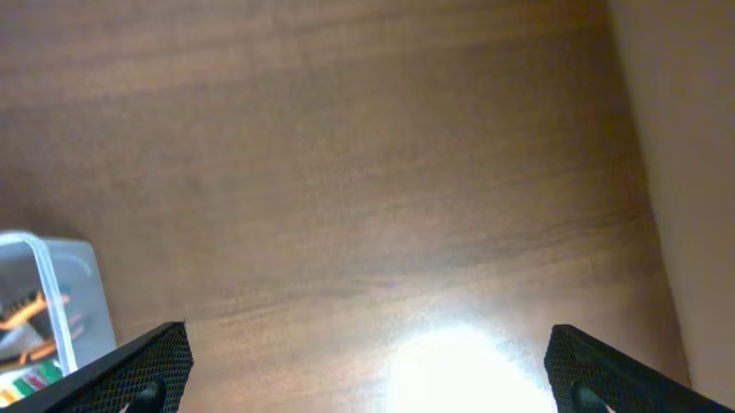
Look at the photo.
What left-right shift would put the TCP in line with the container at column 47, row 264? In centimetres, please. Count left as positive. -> 25.6
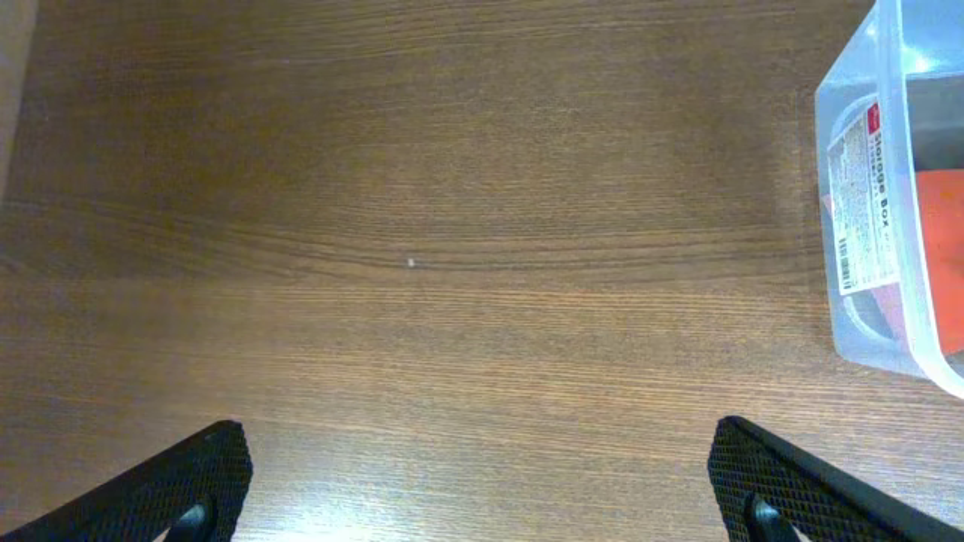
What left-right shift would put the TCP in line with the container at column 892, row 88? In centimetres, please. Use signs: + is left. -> -16.5
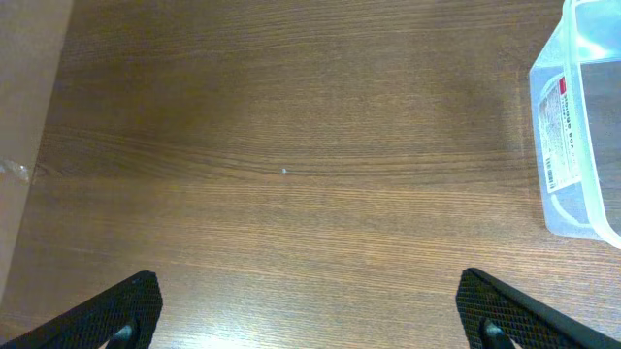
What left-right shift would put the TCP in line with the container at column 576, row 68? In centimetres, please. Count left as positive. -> -15.4
